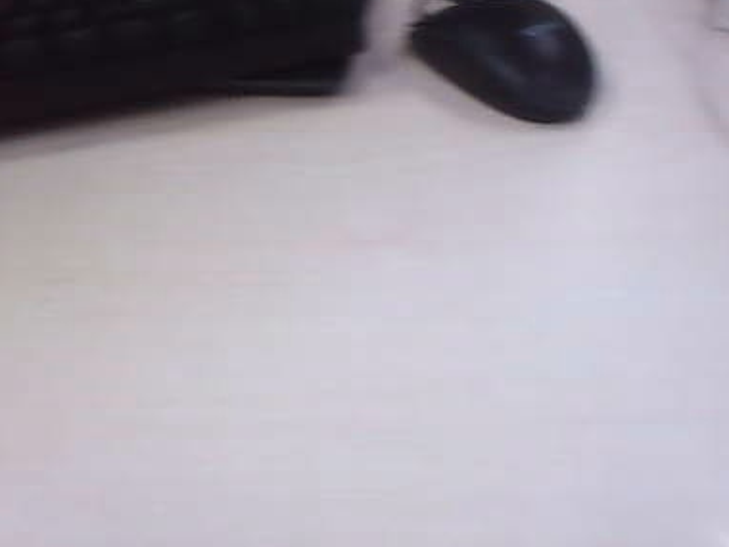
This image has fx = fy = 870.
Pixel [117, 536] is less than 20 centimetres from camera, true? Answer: no
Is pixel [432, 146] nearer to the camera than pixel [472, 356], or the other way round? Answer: pixel [472, 356]
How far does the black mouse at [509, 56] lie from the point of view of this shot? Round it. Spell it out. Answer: thirty-nine centimetres
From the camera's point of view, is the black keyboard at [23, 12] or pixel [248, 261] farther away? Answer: the black keyboard at [23, 12]
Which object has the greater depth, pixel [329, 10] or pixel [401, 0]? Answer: pixel [401, 0]
